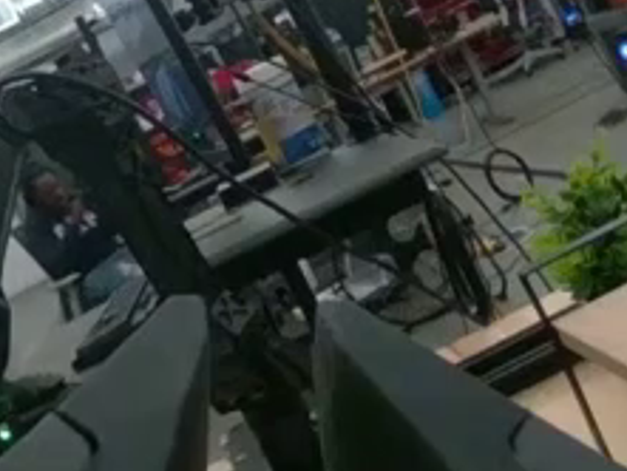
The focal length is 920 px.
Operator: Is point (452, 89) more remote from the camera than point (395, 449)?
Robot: yes
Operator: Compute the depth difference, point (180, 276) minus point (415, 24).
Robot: -3.90 meters
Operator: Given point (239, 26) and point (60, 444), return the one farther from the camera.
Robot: point (239, 26)
